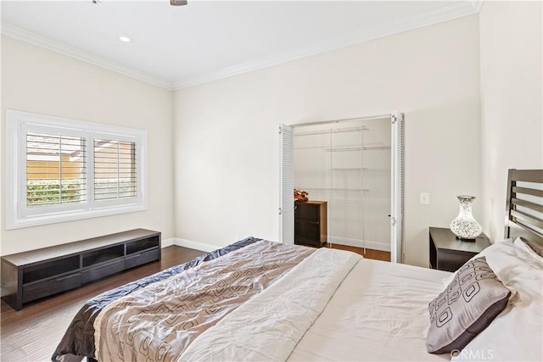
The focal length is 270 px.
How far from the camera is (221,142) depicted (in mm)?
4426

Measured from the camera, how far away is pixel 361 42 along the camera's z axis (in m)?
3.26

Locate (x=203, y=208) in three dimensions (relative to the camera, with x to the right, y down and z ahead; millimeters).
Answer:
(-1200, 492, 4664)

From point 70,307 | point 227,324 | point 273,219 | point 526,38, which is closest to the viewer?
point 227,324

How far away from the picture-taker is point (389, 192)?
4.39 meters

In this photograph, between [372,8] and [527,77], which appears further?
[372,8]

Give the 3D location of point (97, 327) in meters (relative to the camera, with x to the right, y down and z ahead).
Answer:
(-0.89, 0.75, 1.36)

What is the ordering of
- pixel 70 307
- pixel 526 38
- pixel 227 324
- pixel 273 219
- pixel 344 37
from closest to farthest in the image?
pixel 227 324 → pixel 526 38 → pixel 70 307 → pixel 344 37 → pixel 273 219

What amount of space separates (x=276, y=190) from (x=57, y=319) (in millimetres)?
2775

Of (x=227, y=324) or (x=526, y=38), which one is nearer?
(x=227, y=324)

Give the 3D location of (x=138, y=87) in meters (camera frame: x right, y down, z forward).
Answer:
(-2.20, -1.55, 4.41)

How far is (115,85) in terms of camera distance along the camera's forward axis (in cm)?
408

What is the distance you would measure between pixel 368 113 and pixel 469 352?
2.74 meters

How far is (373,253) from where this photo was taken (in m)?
4.32

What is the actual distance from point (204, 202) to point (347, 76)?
9.86 ft

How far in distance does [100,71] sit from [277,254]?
12.3 ft

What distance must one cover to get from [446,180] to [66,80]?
483cm

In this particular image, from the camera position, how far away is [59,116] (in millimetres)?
3459

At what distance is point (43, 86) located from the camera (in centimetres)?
331

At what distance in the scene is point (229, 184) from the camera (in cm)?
436

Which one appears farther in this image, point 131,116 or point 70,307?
point 131,116

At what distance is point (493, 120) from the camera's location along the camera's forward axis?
7.48 ft

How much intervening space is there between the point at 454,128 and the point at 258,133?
2.48 meters
